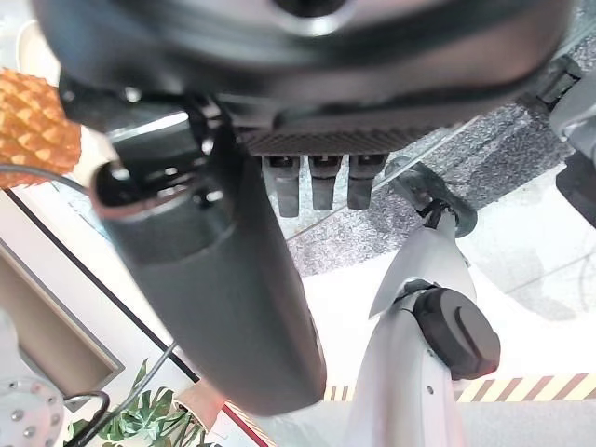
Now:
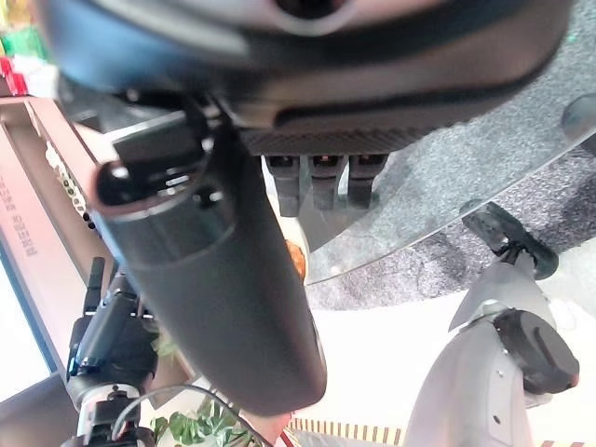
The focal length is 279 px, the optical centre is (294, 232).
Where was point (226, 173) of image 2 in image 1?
on the gripper
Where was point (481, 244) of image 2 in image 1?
[406, 204]
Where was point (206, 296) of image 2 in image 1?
on the gripper
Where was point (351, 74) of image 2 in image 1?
on the gripper
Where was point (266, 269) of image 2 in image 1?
on the gripper
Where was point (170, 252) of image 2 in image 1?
on the gripper
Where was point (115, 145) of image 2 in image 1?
on the gripper
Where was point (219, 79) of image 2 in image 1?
on the gripper
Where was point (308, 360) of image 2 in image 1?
on the gripper
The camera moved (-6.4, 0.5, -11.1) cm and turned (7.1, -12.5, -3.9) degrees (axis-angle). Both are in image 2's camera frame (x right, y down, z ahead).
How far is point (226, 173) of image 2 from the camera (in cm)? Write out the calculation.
Match in image 1: it moves with the camera, so can't triangulate
Depth by eye ≈ 6.4 cm
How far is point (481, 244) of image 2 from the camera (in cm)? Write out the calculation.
Match in image 1: (406, 204)
Lens distortion: small
Corrected for the turn = (406, 204) rotated by (-7.1, 12.5, 3.9) degrees = (485, 248)
Disparity in x = 485 − 481 = 4 px, too small to triangulate
Depth by eye ≈ 78.6 cm
